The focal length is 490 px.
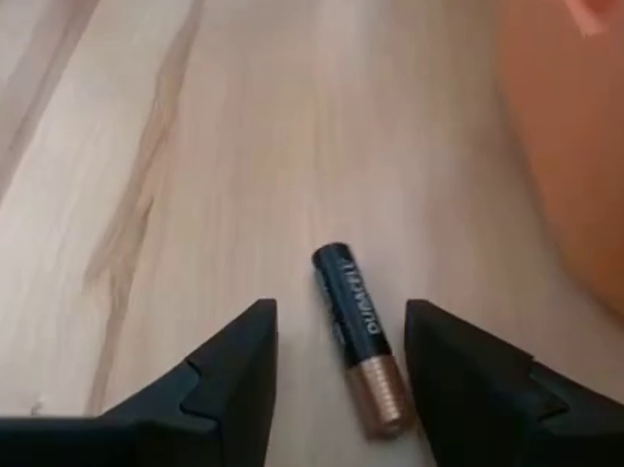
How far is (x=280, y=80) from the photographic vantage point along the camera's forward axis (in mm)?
171

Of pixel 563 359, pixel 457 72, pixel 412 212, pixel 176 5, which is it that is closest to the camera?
pixel 563 359

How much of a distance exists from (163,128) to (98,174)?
0.026 meters

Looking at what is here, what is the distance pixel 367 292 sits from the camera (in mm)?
114

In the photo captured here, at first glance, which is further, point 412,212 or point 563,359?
point 412,212

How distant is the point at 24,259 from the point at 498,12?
0.186 meters

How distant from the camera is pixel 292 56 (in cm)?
17.9

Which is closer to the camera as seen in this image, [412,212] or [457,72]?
[412,212]

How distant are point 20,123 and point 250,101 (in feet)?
0.265

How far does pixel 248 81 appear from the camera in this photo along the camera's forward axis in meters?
0.172

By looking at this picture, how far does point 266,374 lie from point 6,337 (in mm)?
76

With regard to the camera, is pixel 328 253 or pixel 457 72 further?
pixel 457 72

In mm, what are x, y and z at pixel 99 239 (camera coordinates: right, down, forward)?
(-60, 2, 135)

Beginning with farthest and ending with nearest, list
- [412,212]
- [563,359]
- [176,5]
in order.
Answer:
[176,5]
[412,212]
[563,359]

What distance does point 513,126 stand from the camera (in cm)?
15.0

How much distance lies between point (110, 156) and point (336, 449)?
11.2cm

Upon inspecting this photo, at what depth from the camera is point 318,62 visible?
0.579 ft

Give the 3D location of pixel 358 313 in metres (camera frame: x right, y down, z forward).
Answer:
(0.010, 0.018, 0.108)

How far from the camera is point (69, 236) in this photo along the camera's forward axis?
0.136 metres

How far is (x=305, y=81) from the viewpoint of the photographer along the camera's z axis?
0.170 meters

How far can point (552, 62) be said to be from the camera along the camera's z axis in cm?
10.3

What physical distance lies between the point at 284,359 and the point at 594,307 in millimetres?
73

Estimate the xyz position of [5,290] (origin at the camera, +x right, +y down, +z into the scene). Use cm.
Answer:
(-8.2, 1.5, 12.6)
